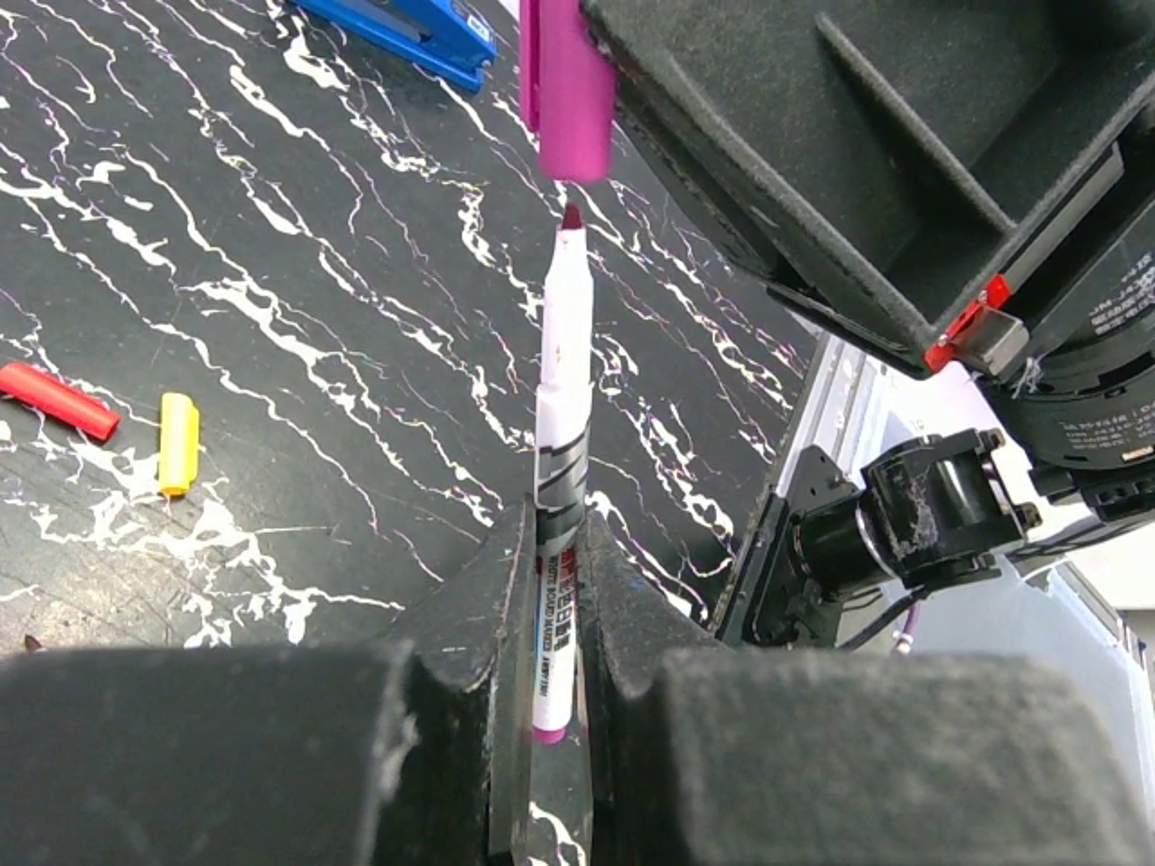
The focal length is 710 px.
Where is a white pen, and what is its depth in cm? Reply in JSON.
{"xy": [567, 316], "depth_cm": 11.8}
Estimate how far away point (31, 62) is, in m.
0.330
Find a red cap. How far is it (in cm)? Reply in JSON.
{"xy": [85, 414], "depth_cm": 27.1}
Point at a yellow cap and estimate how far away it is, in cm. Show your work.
Position in the image: (177, 414)
Edge pixels: (178, 394), (178, 495)
Size in pixels = 495 - 394 = 101 px
Actual size ≈ 4.3 cm
Distance = focal length × actual size / size in pixels = 710 × 4.3 / 101 = 30.2 cm
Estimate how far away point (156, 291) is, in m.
0.318
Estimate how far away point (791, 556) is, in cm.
48.4
